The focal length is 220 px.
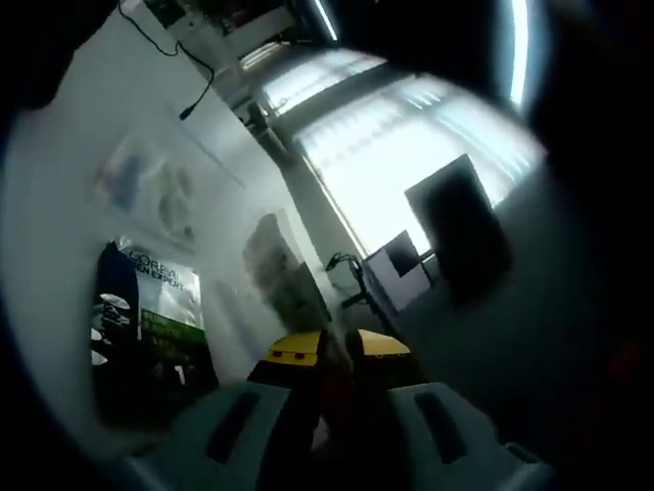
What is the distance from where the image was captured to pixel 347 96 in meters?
2.23

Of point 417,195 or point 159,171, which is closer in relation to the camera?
point 159,171

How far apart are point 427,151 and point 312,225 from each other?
1.09 m

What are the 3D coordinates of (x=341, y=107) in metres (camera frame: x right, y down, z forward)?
(0.100, -1.520, 2.175)

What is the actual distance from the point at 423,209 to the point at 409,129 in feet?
4.07

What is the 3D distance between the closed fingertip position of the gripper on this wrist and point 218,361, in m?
0.14

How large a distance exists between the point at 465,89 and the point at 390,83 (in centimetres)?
91.8

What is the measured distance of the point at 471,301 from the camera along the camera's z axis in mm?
865

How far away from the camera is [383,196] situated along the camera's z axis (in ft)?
4.97

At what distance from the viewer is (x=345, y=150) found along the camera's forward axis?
1857 millimetres

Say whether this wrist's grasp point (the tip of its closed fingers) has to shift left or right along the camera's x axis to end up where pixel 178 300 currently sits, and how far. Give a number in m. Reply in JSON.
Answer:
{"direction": "left", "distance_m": 0.150}

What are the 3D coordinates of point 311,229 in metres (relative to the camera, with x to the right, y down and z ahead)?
(-0.162, -0.074, 1.594)

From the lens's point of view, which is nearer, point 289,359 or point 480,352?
point 289,359

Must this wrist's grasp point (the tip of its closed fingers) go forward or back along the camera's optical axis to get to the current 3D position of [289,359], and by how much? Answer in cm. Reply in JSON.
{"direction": "back", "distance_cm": 4.2}

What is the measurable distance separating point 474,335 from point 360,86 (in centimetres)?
282.1

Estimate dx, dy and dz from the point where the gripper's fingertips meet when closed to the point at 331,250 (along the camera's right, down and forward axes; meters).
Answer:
(-0.008, 0.020, 1.345)

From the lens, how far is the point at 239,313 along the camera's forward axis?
0.851 feet

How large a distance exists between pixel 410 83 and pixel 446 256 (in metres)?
2.23

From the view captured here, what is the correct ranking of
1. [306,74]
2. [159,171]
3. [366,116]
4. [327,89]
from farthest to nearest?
1. [306,74]
2. [327,89]
3. [366,116]
4. [159,171]

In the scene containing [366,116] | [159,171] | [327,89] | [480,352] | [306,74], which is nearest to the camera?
[159,171]

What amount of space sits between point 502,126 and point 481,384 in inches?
76.80

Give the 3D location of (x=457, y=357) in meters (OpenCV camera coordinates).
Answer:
(0.581, 0.551, 0.780)

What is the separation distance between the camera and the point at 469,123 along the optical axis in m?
1.43

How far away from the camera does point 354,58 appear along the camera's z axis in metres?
2.71

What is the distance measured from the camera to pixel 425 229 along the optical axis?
86.3 cm

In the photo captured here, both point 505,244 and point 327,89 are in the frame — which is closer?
point 505,244

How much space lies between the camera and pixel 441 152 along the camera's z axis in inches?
57.47
